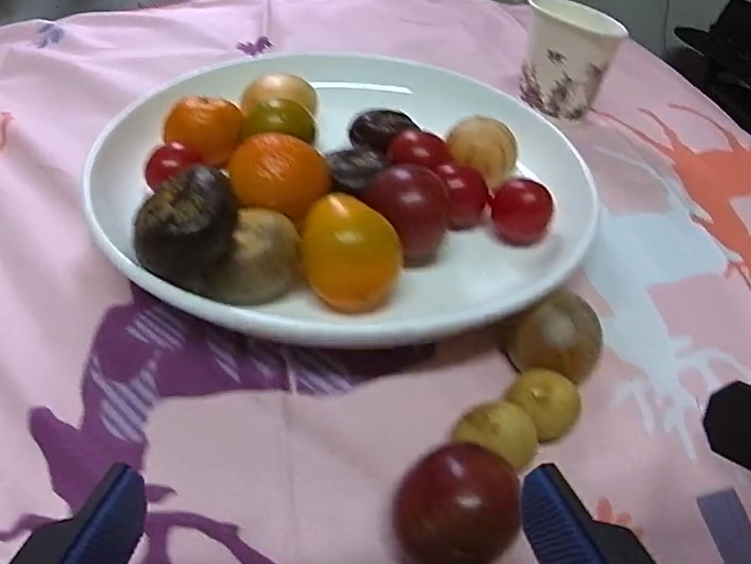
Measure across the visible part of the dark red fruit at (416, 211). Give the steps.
True size ~ 3.9 cm
Edge pixels: (387, 169), (439, 245)
Size in the image = sqrt((439 - 387)**2 + (245 - 169)**2) = 92 px
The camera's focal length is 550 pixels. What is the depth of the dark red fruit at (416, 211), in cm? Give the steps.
Depth = focal length * true size / size in the image = 550 * 3.9 / 92 = 23.3 cm
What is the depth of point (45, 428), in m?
0.183
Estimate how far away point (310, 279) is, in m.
0.208
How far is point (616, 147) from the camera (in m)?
0.335
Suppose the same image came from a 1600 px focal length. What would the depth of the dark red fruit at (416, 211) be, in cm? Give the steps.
Depth = focal length * true size / size in the image = 1600 * 3.9 / 92 = 67.8 cm
